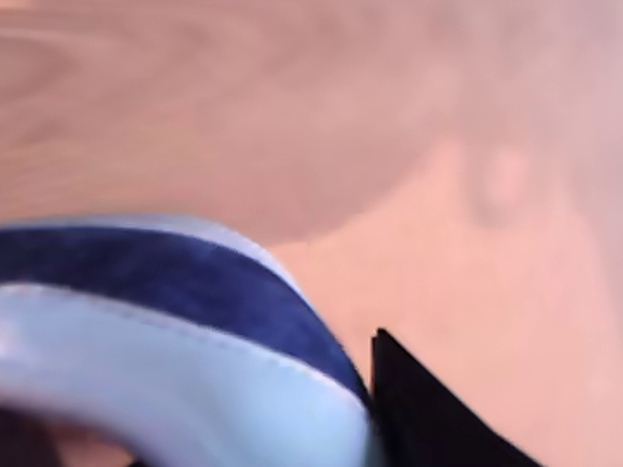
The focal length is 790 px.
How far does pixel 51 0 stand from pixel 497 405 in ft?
0.69

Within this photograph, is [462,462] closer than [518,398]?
Yes

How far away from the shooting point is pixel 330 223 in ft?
0.91

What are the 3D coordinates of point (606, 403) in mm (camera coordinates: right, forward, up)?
(112, 305, -65)

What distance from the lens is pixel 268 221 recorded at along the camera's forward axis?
27.2cm

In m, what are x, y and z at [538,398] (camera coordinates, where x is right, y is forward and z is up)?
(0.085, 0.300, -0.062)

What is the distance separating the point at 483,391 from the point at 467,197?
0.07 meters

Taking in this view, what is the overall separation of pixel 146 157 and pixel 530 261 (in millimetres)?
143

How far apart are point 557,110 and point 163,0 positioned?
144 millimetres

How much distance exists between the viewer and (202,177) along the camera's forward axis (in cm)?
26.6

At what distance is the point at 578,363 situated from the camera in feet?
0.99

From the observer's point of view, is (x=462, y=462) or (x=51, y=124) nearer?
(x=462, y=462)

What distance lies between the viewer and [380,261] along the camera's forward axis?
28.1 centimetres

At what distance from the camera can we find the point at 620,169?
0.953 feet

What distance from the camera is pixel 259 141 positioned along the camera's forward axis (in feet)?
0.88

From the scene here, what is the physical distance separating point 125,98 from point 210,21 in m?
0.04

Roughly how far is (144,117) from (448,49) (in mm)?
107

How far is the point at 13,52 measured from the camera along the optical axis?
0.25m

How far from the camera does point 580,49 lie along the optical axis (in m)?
0.28

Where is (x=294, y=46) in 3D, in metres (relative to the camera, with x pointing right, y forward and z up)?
(-0.006, 0.264, 0.064)
